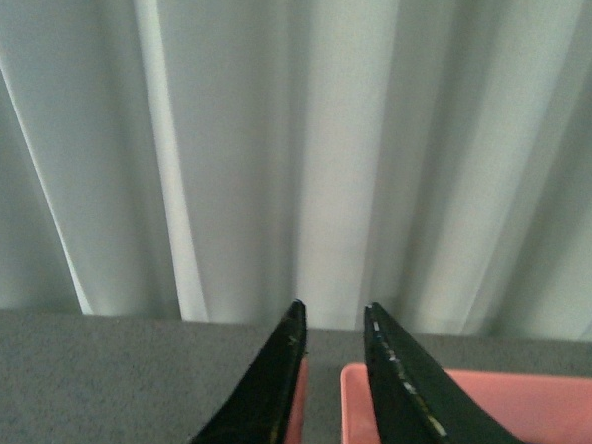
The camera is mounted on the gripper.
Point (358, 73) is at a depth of 13.8 inches.
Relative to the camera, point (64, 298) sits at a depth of 22.3 inches.
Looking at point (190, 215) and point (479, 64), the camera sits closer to point (479, 64).
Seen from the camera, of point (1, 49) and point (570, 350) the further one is point (570, 350).
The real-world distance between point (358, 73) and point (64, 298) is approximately 19.9 inches.
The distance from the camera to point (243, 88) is 14.9 inches.
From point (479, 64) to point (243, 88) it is 8.5 inches.
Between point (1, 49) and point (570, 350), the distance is 27.2 inches.
